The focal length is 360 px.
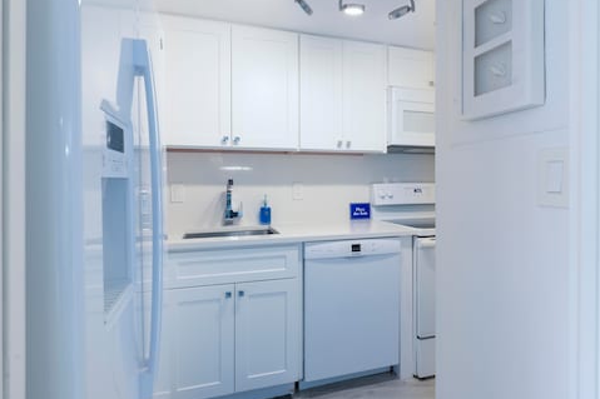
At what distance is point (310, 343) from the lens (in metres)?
2.10

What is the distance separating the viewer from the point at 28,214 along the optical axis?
404 mm

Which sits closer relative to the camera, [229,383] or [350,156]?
[229,383]

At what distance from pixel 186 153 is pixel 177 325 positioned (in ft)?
3.56

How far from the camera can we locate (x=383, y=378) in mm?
2313

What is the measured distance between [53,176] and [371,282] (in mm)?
2000

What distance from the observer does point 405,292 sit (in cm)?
228

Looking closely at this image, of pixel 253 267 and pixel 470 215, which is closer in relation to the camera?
pixel 470 215

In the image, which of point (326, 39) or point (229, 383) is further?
point (326, 39)

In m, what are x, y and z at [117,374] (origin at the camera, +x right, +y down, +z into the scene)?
(-0.29, 0.27, 0.60)

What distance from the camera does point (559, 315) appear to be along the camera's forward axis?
2.52 feet

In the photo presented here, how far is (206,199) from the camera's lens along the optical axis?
8.02 feet

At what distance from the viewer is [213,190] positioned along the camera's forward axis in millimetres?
2462

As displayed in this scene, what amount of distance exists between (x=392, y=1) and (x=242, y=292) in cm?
178

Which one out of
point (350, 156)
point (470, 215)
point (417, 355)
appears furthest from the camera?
point (350, 156)

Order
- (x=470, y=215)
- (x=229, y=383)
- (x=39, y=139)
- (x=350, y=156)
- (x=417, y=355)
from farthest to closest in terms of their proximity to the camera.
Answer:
1. (x=350, y=156)
2. (x=417, y=355)
3. (x=229, y=383)
4. (x=470, y=215)
5. (x=39, y=139)

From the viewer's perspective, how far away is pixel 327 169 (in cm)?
272

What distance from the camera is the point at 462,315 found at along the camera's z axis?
1108 mm

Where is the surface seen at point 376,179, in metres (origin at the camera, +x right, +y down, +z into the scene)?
(0.61, -0.16, 2.85)

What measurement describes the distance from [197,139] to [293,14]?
0.93 m

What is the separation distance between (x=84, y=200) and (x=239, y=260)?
154 centimetres

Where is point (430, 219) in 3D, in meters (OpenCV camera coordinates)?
(1.06, 0.16, 2.91)

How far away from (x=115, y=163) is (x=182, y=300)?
1.40 m
